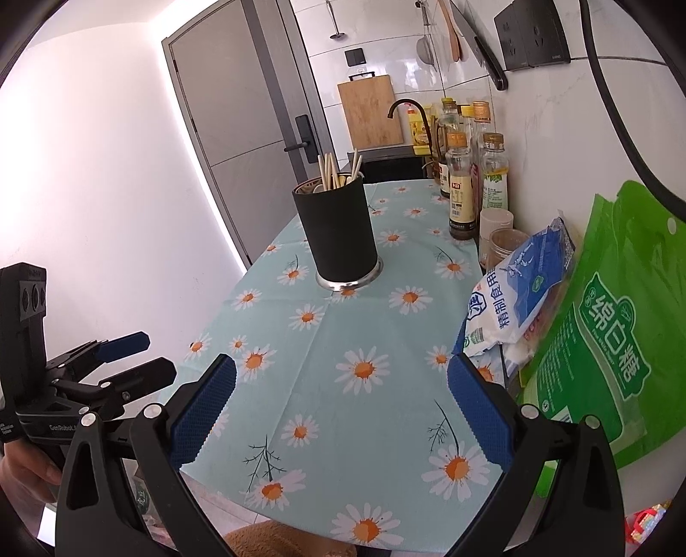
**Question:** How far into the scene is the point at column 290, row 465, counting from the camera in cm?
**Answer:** 22.0 centimeters

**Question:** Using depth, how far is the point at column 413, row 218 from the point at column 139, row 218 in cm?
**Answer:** 147.2 centimeters

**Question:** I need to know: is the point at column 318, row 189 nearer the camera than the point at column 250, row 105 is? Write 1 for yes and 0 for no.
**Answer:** 1

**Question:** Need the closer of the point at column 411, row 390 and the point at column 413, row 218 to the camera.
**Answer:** the point at column 411, row 390

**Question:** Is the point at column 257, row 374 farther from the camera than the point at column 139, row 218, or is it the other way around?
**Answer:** the point at column 139, row 218

